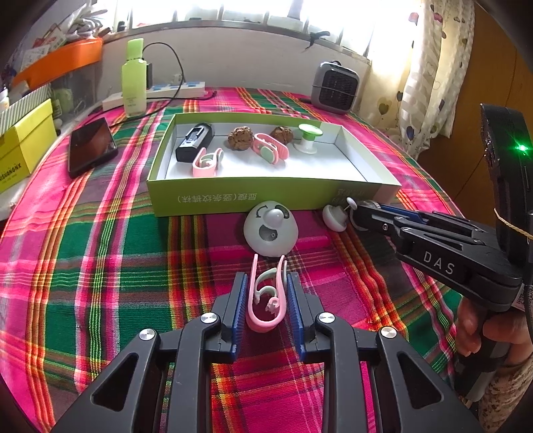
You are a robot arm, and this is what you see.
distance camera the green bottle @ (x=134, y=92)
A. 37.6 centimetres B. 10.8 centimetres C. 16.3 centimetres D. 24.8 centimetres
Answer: D. 24.8 centimetres
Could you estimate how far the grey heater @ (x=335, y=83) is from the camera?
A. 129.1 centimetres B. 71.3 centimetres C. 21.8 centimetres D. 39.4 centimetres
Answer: D. 39.4 centimetres
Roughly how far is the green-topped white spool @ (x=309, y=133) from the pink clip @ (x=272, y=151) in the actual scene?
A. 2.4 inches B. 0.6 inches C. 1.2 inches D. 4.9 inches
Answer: A. 2.4 inches
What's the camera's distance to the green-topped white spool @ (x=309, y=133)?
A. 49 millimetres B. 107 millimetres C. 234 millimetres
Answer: C. 234 millimetres
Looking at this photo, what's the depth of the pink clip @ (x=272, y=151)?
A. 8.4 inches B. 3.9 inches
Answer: A. 8.4 inches
